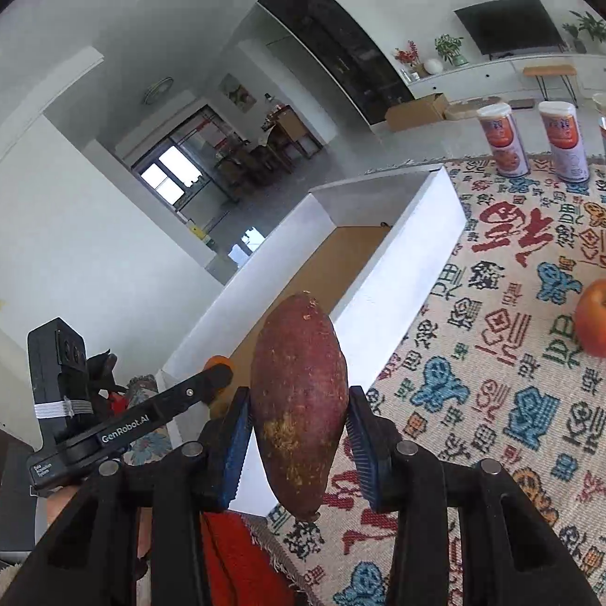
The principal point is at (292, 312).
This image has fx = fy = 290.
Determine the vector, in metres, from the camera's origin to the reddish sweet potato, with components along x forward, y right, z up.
(0.104, 0.001, -0.018)

